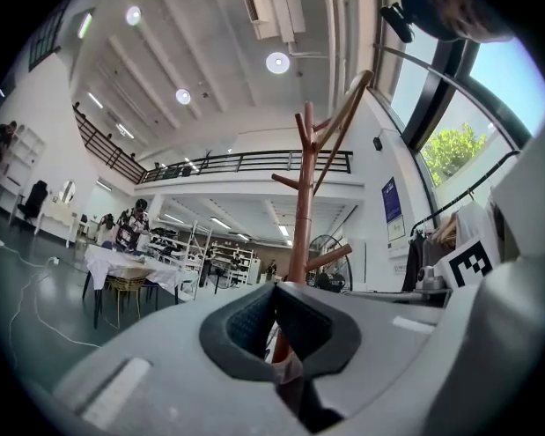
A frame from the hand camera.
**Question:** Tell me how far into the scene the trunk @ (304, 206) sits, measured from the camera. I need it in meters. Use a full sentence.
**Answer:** From where the picture was taken, the trunk @ (304, 206) is about 0.25 meters away.

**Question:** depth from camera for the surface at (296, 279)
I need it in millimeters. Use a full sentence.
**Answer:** The camera is separated from the surface at (296, 279) by 203 millimeters.

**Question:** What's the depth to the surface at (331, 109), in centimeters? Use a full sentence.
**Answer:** The camera sees the surface at (331, 109) at a depth of 266 centimeters.

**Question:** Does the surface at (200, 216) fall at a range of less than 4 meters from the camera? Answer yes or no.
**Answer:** no

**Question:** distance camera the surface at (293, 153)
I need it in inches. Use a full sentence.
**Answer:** The z-distance from the camera to the surface at (293, 153) is 116 inches.

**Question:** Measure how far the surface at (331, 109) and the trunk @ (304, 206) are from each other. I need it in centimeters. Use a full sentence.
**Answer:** The distance of the surface at (331, 109) from the trunk @ (304, 206) is about 393 centimeters.

